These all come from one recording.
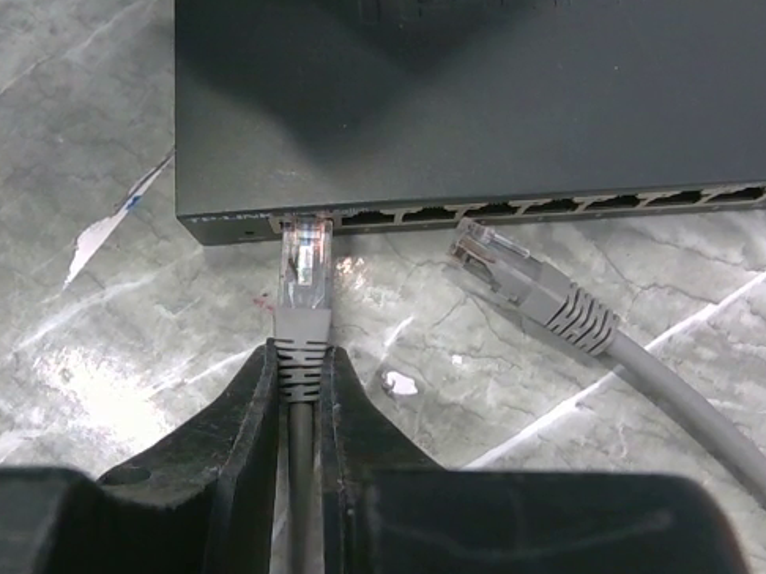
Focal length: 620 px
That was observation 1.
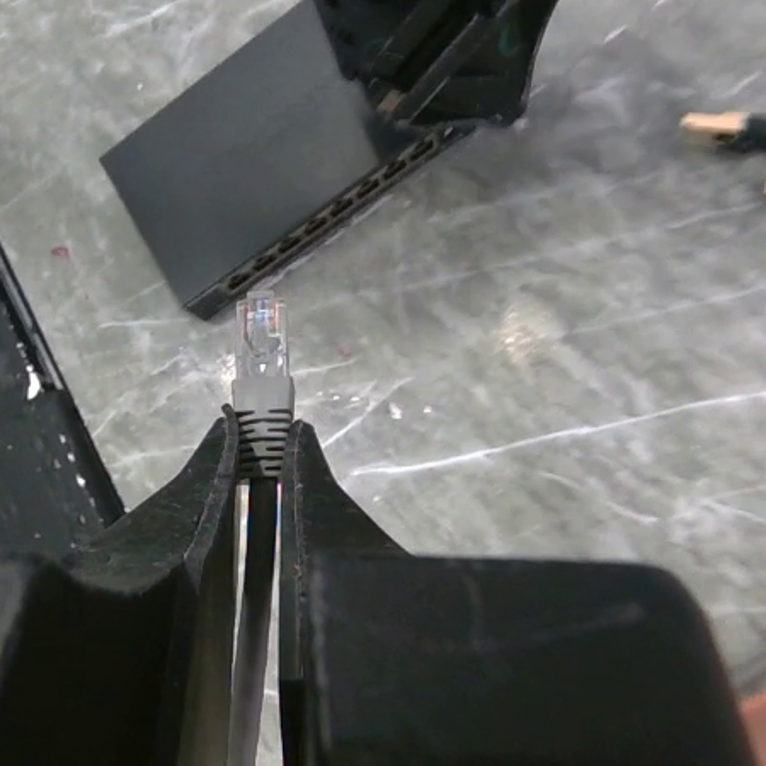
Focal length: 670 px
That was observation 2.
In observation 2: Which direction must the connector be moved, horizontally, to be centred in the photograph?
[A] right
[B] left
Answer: [A]
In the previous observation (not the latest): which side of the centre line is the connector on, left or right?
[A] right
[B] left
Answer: [A]
